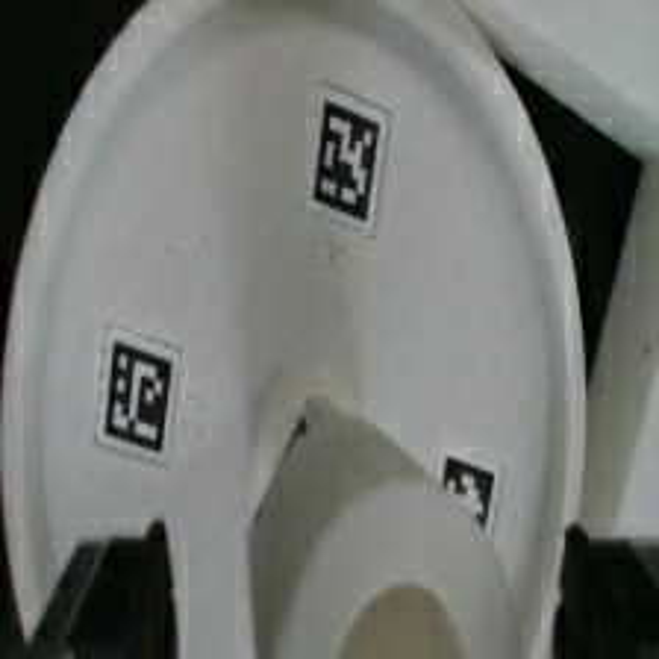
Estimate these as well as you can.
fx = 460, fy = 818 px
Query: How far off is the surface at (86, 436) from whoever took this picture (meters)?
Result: Around 0.166 m
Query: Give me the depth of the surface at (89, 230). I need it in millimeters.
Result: Around 158 mm
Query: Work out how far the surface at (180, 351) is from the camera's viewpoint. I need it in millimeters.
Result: Around 166 mm
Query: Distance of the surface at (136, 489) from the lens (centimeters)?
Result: Around 16.9 cm
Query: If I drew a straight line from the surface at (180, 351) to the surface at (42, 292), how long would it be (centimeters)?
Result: Around 4.4 cm
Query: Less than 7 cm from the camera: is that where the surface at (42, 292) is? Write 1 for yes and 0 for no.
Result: 0
